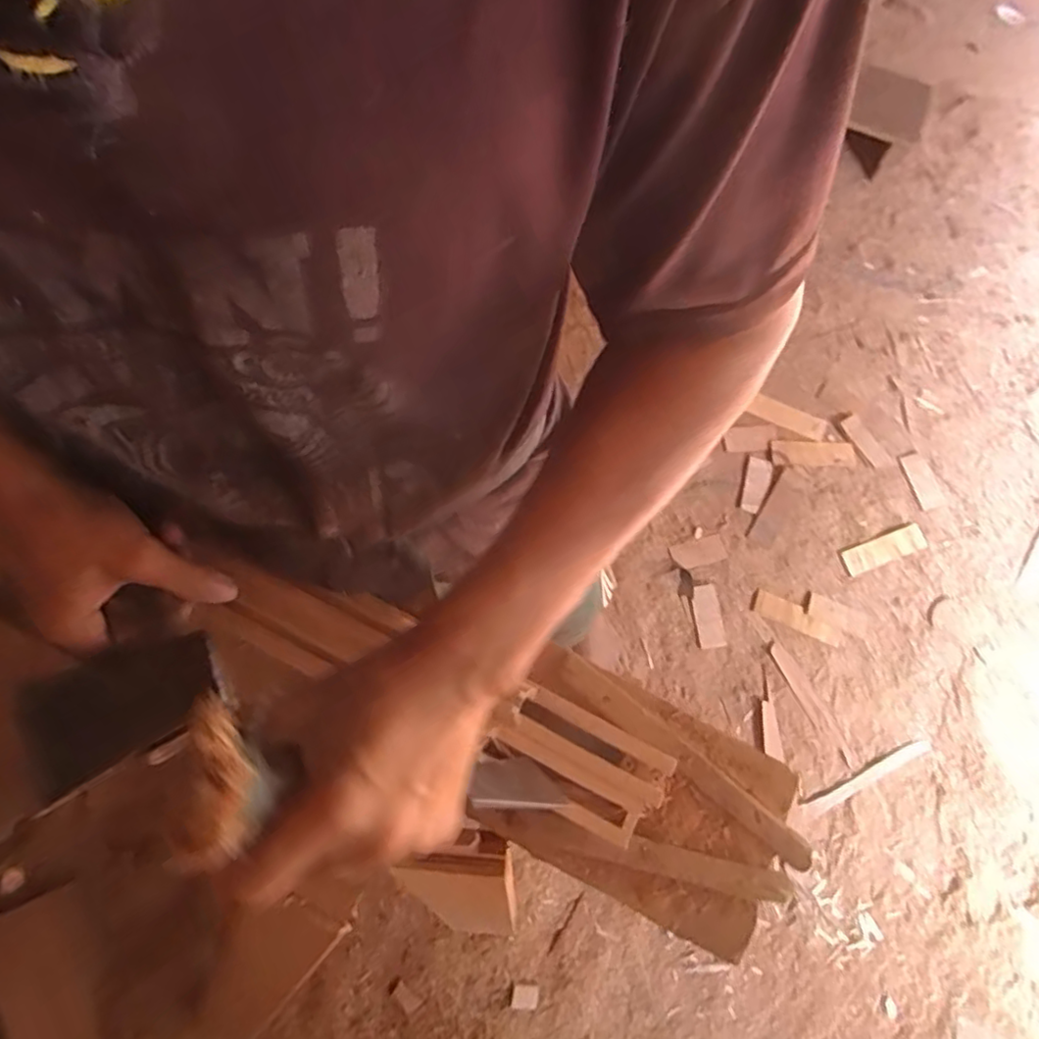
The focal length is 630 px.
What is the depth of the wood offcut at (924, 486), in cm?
141.4
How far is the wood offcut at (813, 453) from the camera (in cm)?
143.4
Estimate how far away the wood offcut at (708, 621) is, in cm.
130.8
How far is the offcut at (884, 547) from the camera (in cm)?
137.0
